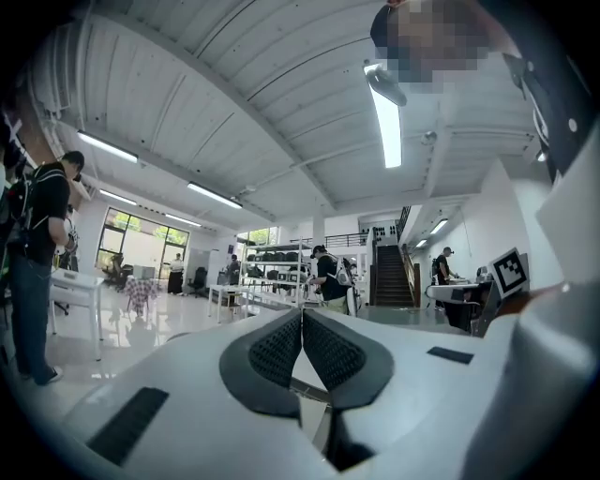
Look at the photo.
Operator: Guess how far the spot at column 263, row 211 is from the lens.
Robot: About 382.4 cm
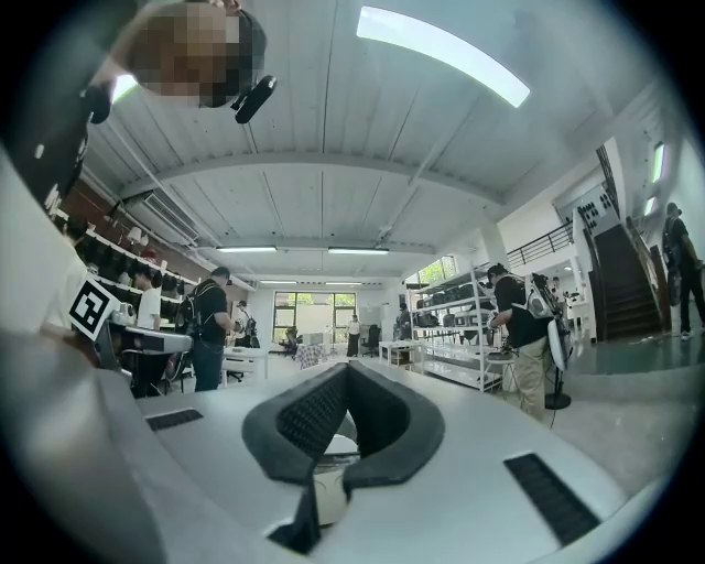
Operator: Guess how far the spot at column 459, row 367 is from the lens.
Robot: About 256.6 cm
